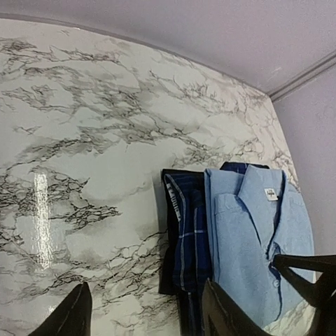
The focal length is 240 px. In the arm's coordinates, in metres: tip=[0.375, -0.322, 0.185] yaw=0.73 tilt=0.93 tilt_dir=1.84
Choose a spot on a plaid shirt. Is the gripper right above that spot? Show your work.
Plaid shirt: pixel (190, 237)
Spot straight below the gripper: (67, 272)
Gap right in the picture ≈ 0.133 m
Gap up in the picture ≈ 0.042 m
Picture right, in the arm's axes = (cos(yaw), sin(yaw)) = (cos(0.73), sin(0.73)) = (0.745, 0.667)
Picture up, in the arm's axes = (-sin(yaw), cos(yaw)) = (-0.667, 0.745)
Move = gap right * picture right + gap up * picture up = 0.133 * (0.745, 0.667) + 0.042 * (-0.667, 0.745) = (0.071, 0.120) m
New position = tip + move = (0.375, -0.322) + (0.071, 0.120) = (0.446, -0.202) m
Length of the move = sqrt(0.071^2 + 0.120^2) = 0.139 m
Lined up (within 0.02 m)? 0.139 >= 0.02, so no
